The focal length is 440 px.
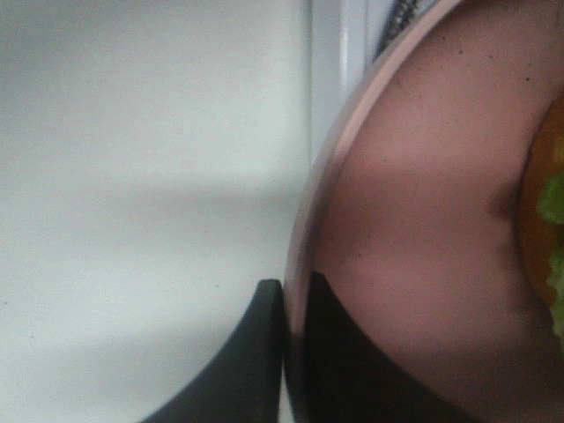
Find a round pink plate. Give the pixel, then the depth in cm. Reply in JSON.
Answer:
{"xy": [413, 230], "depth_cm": 14.3}

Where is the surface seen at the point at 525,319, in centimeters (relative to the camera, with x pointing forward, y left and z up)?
(15.7, -8.6, -4.4)

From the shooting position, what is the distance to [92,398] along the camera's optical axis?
0.183 metres

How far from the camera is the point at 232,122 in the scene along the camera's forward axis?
0.602ft

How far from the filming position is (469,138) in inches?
5.66

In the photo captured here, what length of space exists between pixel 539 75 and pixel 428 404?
12.5 cm

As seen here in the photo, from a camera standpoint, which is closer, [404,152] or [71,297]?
[404,152]

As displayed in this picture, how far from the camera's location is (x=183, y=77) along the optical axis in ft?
0.580

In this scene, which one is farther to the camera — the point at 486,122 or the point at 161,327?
the point at 161,327

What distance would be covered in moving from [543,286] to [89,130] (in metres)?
0.170

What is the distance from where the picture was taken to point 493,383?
0.159 m

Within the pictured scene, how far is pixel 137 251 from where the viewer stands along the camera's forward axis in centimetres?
18.0

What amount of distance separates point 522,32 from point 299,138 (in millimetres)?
89

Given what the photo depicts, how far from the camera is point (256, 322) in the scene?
0.092 metres

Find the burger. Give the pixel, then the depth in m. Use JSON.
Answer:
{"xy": [548, 207], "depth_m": 0.135}

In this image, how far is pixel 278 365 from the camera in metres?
0.095

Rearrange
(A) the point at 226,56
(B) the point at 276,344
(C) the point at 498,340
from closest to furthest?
(B) the point at 276,344
(C) the point at 498,340
(A) the point at 226,56

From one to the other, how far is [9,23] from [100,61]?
0.032m

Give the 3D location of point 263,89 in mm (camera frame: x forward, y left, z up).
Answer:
(185, 8, 45)
